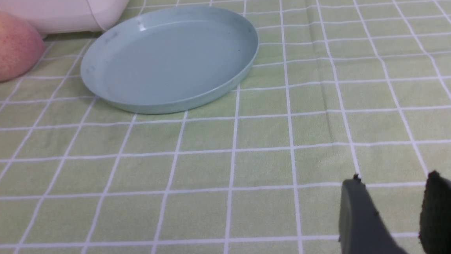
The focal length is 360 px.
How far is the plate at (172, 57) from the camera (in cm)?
36.6
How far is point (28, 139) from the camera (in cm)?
32.5
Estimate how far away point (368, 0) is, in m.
0.458
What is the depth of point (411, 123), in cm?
29.7
